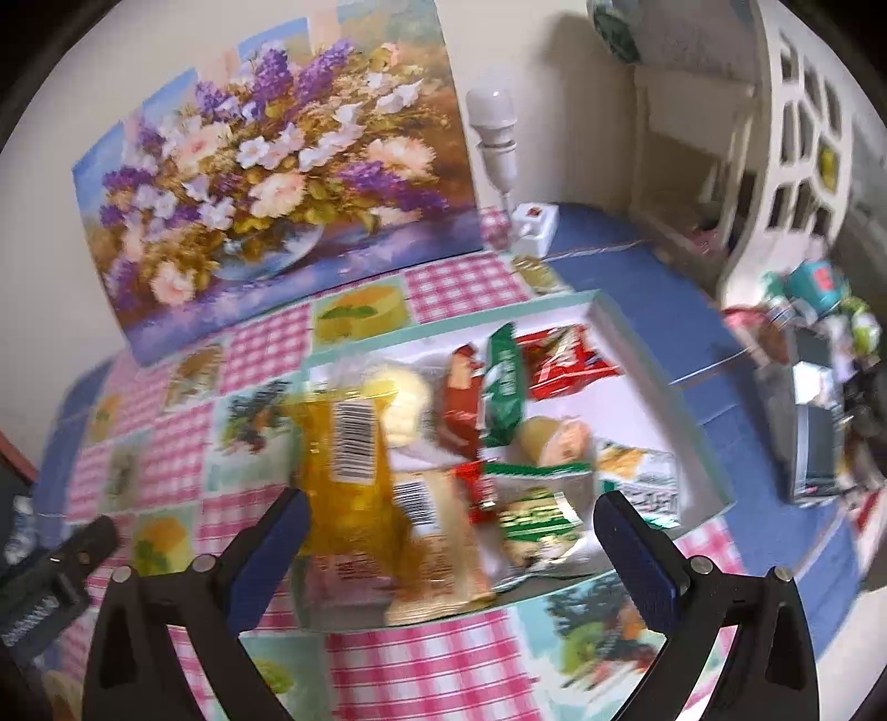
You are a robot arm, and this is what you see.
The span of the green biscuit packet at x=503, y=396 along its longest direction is 9.2 centimetres.
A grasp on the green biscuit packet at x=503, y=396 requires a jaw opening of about 3.1 centimetres.
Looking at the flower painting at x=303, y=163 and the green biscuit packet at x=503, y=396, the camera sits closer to the green biscuit packet.
